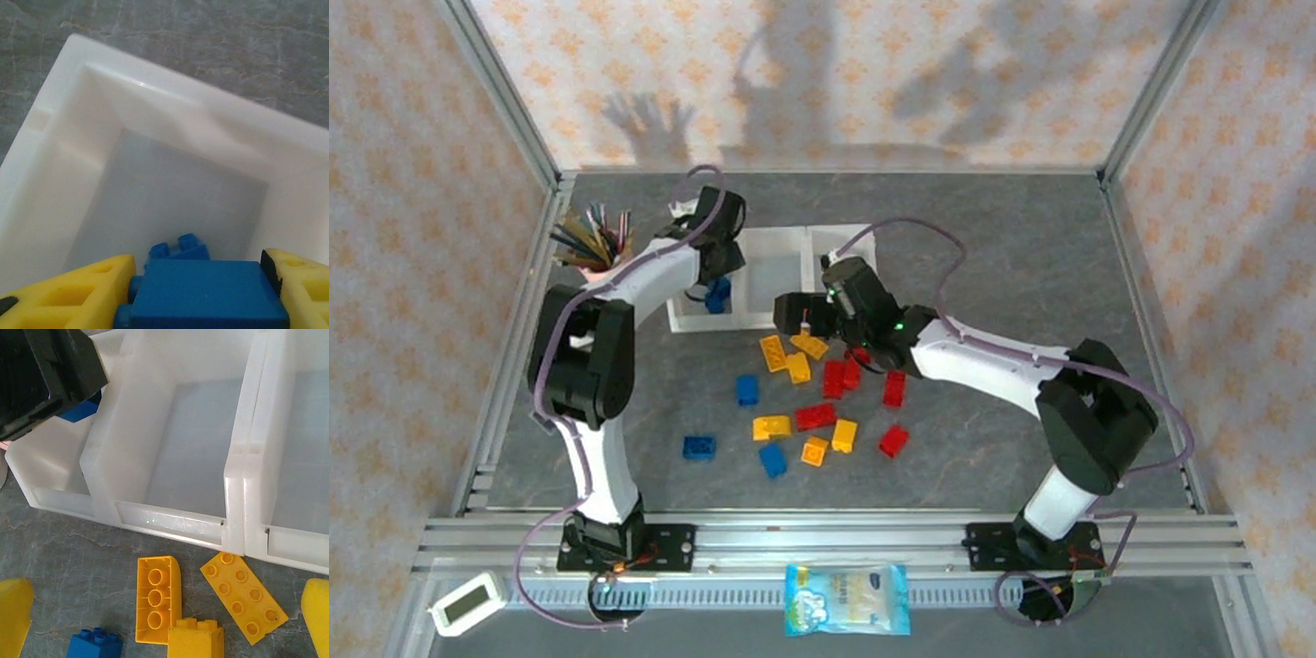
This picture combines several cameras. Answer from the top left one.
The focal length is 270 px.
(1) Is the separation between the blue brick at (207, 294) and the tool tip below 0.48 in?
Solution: nope
